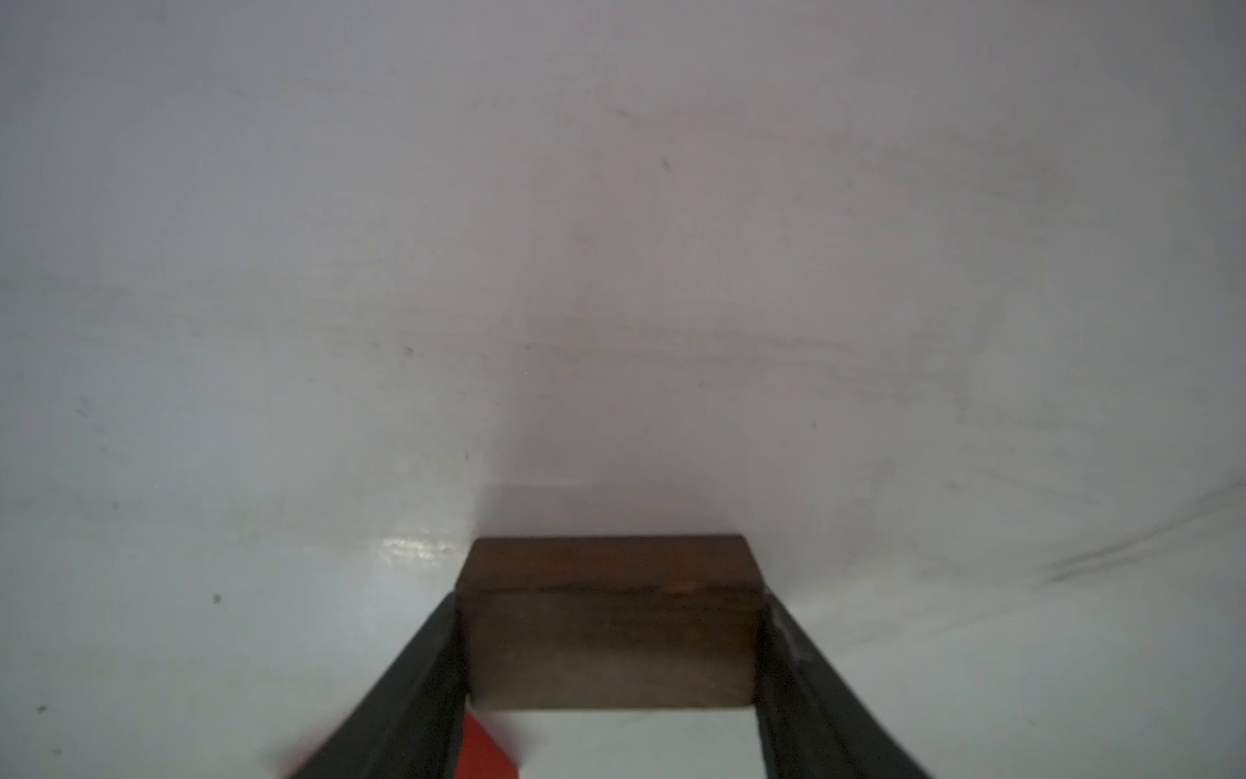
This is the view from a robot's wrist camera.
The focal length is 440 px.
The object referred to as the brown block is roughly 0.06 meters long.
